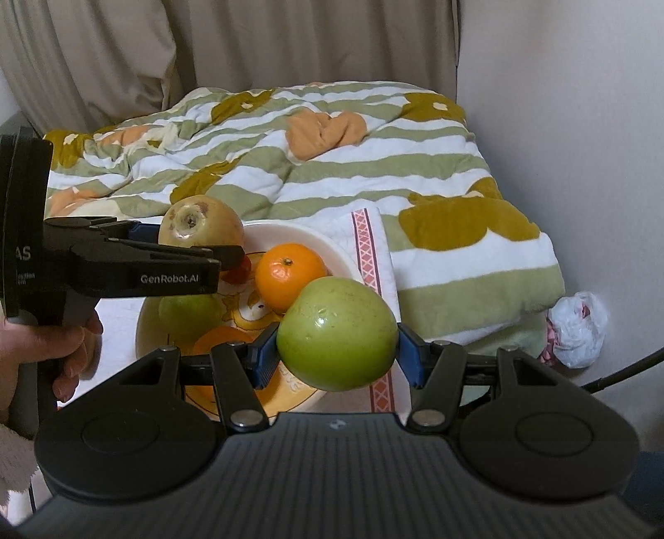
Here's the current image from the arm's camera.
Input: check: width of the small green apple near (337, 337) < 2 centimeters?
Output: No.
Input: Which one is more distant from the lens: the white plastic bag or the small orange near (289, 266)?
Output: The white plastic bag.
